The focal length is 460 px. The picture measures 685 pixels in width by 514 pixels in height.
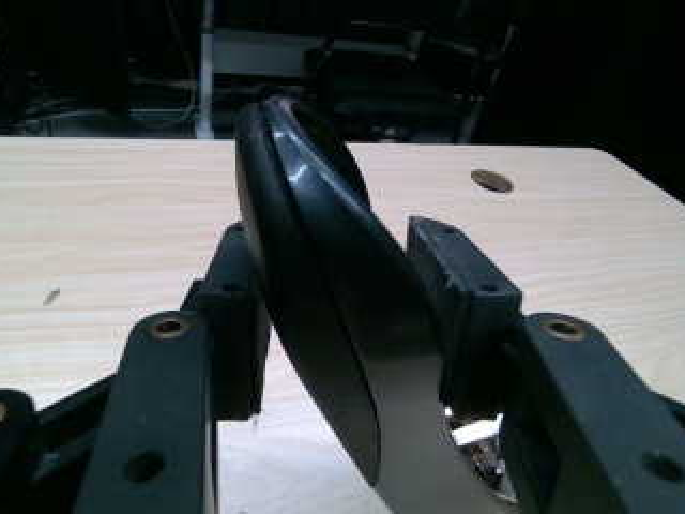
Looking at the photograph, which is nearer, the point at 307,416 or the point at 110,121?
the point at 307,416

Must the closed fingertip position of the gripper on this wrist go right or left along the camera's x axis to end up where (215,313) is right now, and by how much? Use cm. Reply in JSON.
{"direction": "left", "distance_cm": 2.3}

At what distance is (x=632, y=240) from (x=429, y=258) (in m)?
0.50

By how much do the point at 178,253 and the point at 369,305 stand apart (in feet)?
0.97

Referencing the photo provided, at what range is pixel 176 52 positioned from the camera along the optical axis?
1.77 metres

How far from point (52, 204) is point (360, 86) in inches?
39.44

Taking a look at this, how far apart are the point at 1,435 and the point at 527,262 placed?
43.7 cm

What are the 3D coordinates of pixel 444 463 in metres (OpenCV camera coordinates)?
(0.021, 0.043, 0.097)

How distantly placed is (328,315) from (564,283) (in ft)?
1.30

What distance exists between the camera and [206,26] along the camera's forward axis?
4.712ft

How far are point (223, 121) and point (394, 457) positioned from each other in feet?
6.12

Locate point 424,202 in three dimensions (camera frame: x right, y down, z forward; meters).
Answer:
(0.082, -0.055, 0.476)

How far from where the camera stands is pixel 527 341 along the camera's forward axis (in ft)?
0.24

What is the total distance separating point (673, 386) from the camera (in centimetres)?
35.4

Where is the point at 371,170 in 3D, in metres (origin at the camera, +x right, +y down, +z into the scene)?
(0.030, -0.093, 0.504)

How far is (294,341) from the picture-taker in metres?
0.08

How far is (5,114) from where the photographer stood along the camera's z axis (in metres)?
1.43

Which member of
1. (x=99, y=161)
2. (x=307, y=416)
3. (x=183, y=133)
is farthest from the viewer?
(x=183, y=133)

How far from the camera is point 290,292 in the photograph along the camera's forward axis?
77mm

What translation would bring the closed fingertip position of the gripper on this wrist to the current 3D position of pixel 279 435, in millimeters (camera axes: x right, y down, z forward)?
(-37, 93, 142)

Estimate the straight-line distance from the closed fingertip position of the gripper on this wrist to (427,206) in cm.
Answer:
37.2

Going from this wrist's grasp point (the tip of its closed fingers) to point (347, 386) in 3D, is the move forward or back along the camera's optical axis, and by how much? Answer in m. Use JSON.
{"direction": "back", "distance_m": 0.028}

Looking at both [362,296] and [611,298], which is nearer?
[362,296]

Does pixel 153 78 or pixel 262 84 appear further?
pixel 262 84

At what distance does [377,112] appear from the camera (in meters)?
1.23

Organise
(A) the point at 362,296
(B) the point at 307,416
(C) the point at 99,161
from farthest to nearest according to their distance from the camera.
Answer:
(C) the point at 99,161, (B) the point at 307,416, (A) the point at 362,296

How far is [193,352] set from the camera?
0.217ft
